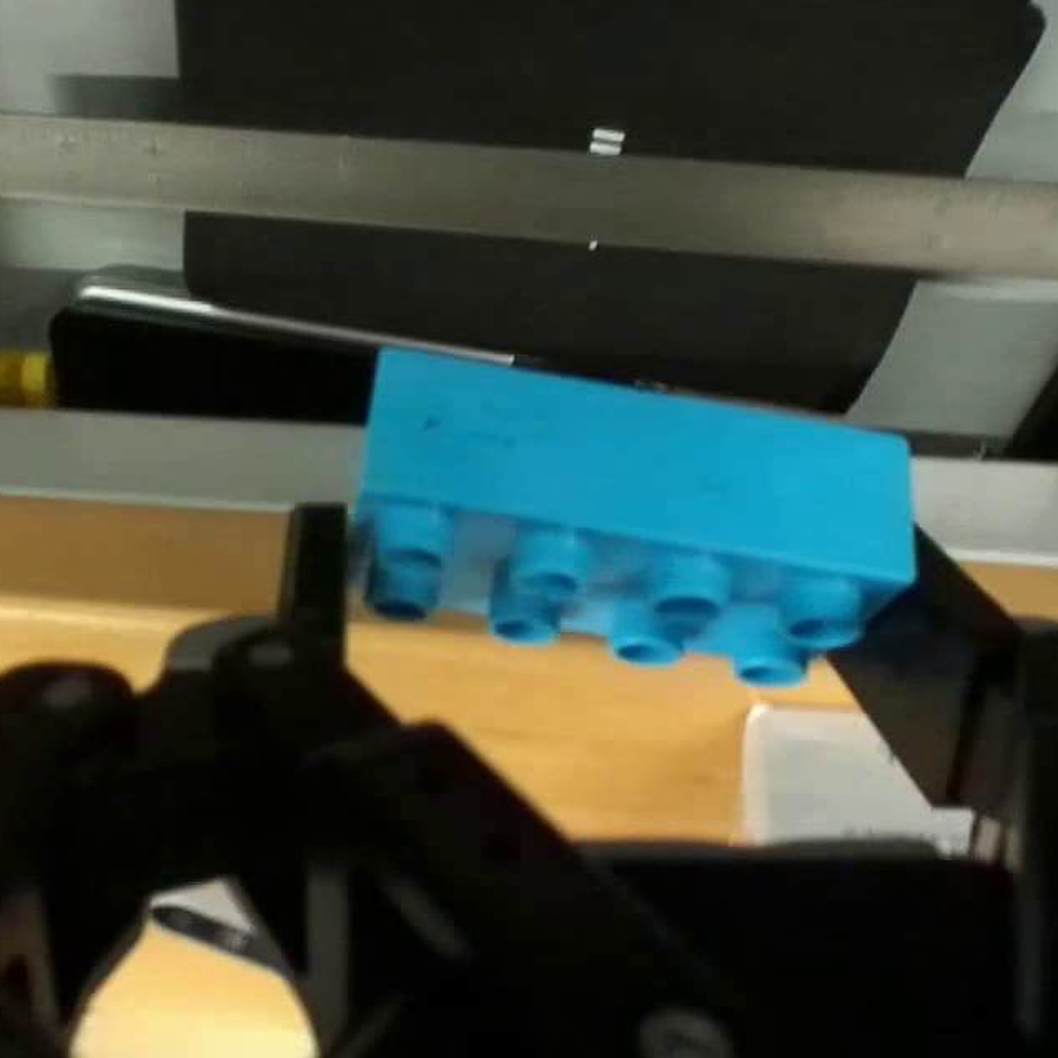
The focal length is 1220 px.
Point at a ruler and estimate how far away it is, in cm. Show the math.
Pixel: (829, 217)
Opposite edges: (569, 241), (577, 143)
Size in pixels = √((577 - 569)² + (241 - 143)²) = 98 px
Physical size ≈ 2.6 cm
Depth = focal length × physical size / size in pixels = 1220 × 2.6 / 98 = 32.4 cm
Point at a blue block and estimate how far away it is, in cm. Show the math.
Pixel: (674, 524)
Opposite edges: (362, 479), (913, 573)
Size in pixels = √((913 - 362)² + (573 - 479)²) = 559 px
Physical size ≈ 6.6 cm
Depth = focal length × physical size / size in pixels = 1220 × 6.6 / 559 = 14.4 cm
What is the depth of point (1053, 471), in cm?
31.0
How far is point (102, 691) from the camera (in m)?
0.113
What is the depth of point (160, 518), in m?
0.314
